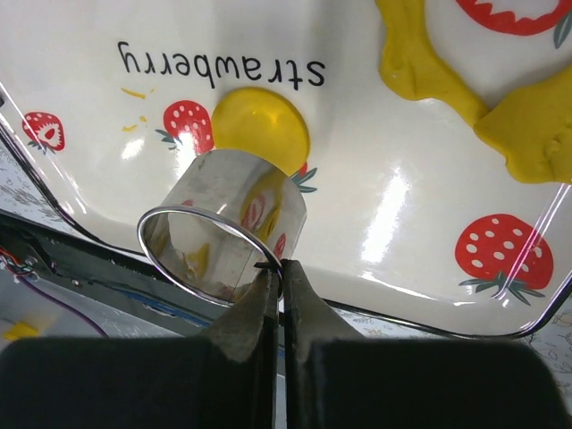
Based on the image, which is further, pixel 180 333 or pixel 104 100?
pixel 180 333

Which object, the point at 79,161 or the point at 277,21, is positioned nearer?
the point at 277,21

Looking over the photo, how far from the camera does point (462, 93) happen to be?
0.146m

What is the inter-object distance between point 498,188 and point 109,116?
0.705 feet

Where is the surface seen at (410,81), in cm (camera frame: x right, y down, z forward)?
(4.8, -5.1, 14.8)

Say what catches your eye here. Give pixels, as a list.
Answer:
- tilted ring cutter [233,215]

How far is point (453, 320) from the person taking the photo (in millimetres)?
245

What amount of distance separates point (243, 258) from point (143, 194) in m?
0.140

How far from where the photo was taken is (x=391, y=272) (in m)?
0.242

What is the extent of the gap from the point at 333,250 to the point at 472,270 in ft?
0.264

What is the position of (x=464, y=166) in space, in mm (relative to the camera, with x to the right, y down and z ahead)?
(79, -21, 171)

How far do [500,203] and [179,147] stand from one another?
174mm

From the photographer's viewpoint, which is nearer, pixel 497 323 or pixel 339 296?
pixel 497 323

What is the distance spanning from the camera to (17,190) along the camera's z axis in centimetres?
35.8

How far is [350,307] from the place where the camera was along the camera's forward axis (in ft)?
0.874

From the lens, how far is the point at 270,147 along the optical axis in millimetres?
200

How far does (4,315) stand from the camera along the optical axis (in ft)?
2.742

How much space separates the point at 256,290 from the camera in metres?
0.106
